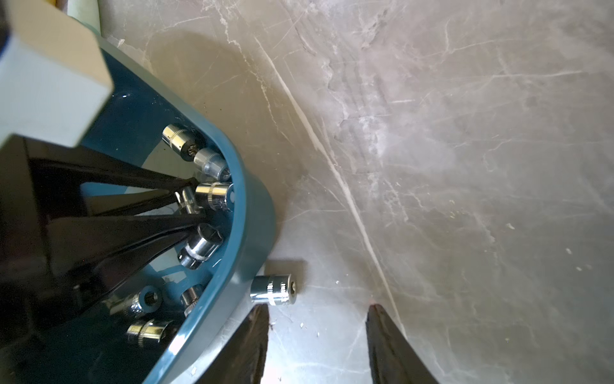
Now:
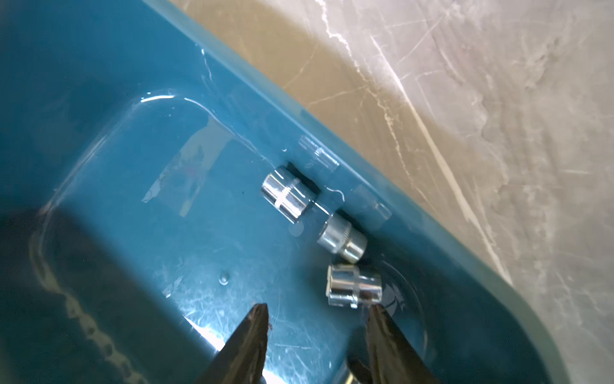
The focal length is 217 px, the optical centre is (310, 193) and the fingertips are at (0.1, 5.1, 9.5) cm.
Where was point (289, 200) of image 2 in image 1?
[176, 141]
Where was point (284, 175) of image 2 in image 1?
[177, 127]
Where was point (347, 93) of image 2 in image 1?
[237, 76]
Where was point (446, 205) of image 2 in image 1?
[301, 140]
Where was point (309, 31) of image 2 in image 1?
[216, 43]
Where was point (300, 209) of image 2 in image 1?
[182, 144]
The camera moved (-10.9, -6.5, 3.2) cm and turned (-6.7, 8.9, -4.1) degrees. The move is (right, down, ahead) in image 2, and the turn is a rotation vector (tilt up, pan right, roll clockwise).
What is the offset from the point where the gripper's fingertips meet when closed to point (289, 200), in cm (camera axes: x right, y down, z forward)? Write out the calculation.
Same point in image 1: (176, 141)
Lens distortion: small
With the camera's turn undone = (176, 141) rotated by (6.7, -8.9, 4.1) degrees = (123, 92)
Disparity in x = 123 - 289 = -166 px
Pixels from centre = 123 - 310 = -187 px
Depth = (focal length · move right - pixels from centre · move ahead) / disparity = (217 · (-10.9) - (-187) · 3.2) / (-166) = (-2365.3 - (-598.4)) / (-166) = -1766.9 / (-166) = 10.6 cm
Right of the camera = (x - centre x) · depth / focal length = (289 - 310) · 10.6 / 217 = -1.0 cm
Down from the camera = (y - centre y) · depth / focal length = (200 - 193) · 10.6 / 217 = 0.3 cm
From the fingertips = (right, down, depth) - fingertips = (-1.0, 0.3, 10.6) - (0.1, 5.1, 9.5) = (-1.1, -4.8, 1.1) cm
Is that point where the fingertips would close? no
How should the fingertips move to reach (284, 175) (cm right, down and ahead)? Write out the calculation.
Same point in image 1: (177, 127)
Lens distortion: small
With the camera's turn undone = (177, 127) rotated by (6.7, -8.9, 4.1) degrees = (124, 75)
Disparity in x = 124 - 284 = -160 px
Pixels from centre = 124 - 310 = -186 px
Depth = (focal length · move right - pixels from centre · move ahead) / disparity = (217 · (-10.9) - (-186) · 3.2) / (-160) = (-2365.3 - (-595.2)) / (-160) = -1770.1 / (-160) = 11.1 cm
Right of the camera = (x - centre x) · depth / focal length = (284 - 310) · 11.1 / 217 = -1.3 cm
Down from the camera = (y - centre y) · depth / focal length = (175 - 193) · 11.1 / 217 = -0.9 cm
From the fingertips = (right, down, depth) - fingertips = (-1.3, -0.9, 11.1) - (0.1, 5.1, 9.5) = (-1.4, -6.0, 1.6) cm
Is that point where the fingertips would close? no
